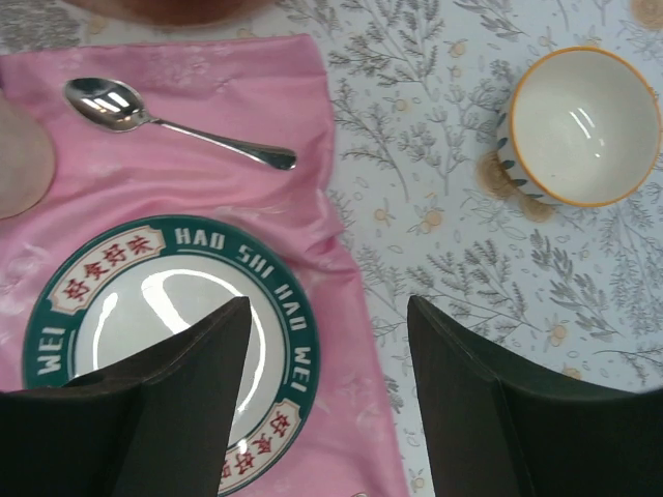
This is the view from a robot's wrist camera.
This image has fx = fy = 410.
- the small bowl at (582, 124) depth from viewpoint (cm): 30.9
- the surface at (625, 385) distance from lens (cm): 33.0
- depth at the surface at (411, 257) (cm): 31.9
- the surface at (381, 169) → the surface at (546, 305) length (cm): 17.3
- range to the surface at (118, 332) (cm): 29.0
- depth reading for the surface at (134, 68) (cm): 28.8
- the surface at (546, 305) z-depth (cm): 32.6
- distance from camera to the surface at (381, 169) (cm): 31.9
